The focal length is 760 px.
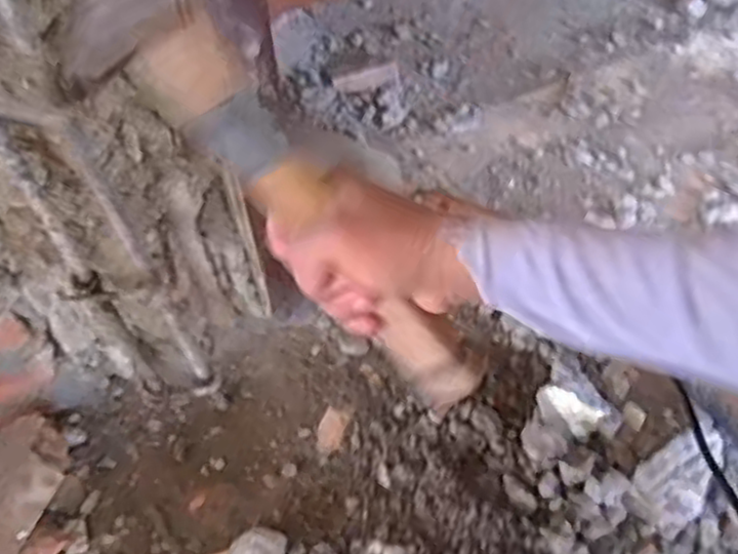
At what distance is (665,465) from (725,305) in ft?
1.150

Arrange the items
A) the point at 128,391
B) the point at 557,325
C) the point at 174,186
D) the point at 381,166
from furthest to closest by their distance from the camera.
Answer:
the point at 381,166, the point at 128,391, the point at 174,186, the point at 557,325

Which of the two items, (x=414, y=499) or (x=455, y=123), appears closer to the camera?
(x=414, y=499)

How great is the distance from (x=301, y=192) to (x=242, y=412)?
0.415 metres

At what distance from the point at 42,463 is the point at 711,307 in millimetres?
535

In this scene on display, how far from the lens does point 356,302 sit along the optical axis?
42.6cm

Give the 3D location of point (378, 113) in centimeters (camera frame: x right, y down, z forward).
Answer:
(1.2, -20.3, 94.9)

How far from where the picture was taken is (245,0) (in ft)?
1.465

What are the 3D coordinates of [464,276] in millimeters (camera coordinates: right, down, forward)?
(49, 0, 396)

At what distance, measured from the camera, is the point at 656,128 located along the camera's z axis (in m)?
0.929

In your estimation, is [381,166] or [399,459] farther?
[381,166]

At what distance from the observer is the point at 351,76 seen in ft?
3.165

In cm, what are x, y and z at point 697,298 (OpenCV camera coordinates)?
(15.5, 1.0, 36.4)

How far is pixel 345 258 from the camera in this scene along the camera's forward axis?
1.283ft

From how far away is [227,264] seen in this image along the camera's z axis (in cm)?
67.0

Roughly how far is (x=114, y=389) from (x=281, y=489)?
0.620ft

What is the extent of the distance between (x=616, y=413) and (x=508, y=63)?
511 mm

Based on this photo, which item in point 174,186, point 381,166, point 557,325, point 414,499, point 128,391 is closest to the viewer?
point 557,325

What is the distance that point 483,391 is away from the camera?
74.4 centimetres

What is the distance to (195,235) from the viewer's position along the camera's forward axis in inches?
24.06

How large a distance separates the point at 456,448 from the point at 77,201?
38.7cm

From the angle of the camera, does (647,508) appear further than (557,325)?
Yes

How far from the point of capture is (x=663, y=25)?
102.7 centimetres
